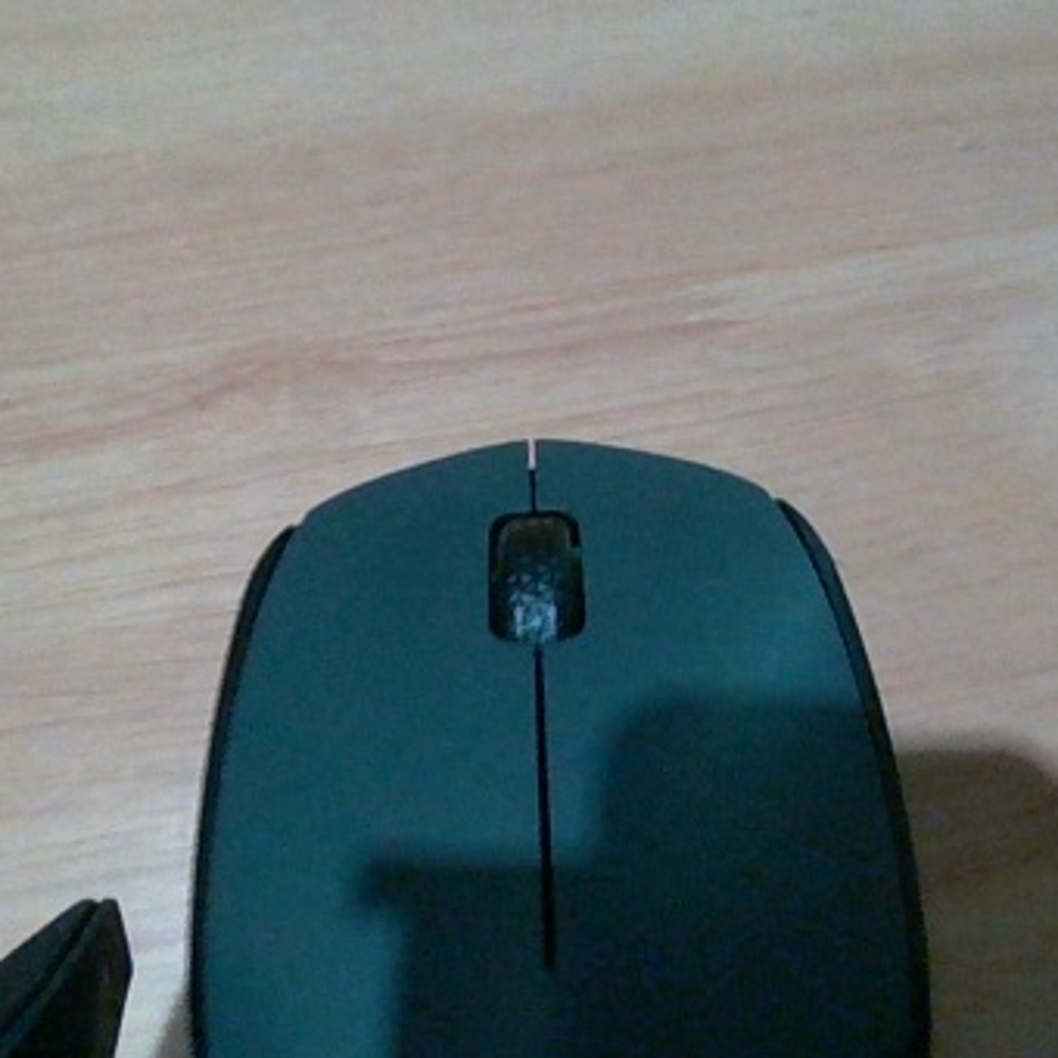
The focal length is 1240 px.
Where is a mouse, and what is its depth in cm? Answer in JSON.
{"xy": [561, 981], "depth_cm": 8.3}
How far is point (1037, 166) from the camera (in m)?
0.146
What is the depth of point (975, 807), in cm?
11.7
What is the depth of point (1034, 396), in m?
0.134
